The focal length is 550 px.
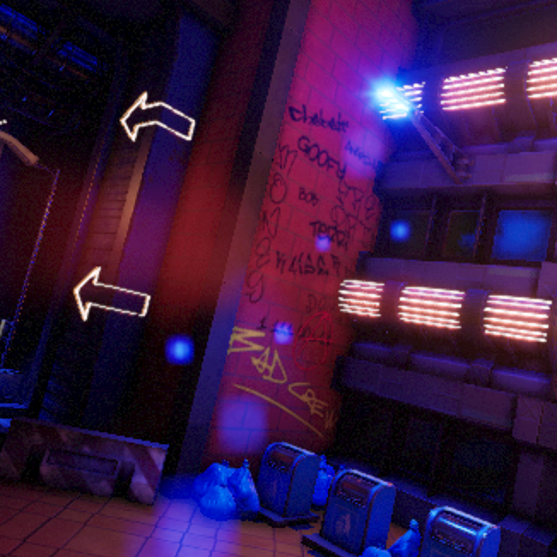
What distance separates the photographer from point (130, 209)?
1107 centimetres

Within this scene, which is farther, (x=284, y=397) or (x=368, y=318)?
(x=368, y=318)

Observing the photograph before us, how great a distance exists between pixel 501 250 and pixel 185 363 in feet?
22.4

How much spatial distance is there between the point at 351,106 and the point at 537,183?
4314 mm

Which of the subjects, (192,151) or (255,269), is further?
(192,151)

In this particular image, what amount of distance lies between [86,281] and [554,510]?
988 centimetres

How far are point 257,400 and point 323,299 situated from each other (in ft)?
8.79

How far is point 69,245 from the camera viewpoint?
495 inches

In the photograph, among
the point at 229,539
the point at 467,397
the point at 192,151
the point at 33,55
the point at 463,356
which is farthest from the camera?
the point at 33,55

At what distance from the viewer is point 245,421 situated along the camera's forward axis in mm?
10638

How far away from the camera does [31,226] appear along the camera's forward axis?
54.0 ft

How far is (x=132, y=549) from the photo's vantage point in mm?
7095

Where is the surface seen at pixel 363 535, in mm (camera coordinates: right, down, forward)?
(1292, 3885, 8167)

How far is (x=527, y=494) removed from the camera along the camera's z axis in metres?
9.53

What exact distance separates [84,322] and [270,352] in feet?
13.2

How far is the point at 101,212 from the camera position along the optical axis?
12.4m

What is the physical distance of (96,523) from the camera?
7684 mm

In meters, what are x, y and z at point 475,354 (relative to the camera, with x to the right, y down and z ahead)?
(4.00, 1.54, 10.83)

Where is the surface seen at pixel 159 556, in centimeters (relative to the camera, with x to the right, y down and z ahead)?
(-150, 356, 706)

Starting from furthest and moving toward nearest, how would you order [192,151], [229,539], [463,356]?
1. [192,151]
2. [463,356]
3. [229,539]

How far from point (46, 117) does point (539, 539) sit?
1471cm

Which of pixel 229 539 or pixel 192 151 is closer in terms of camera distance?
pixel 229 539

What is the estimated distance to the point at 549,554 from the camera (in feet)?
28.5
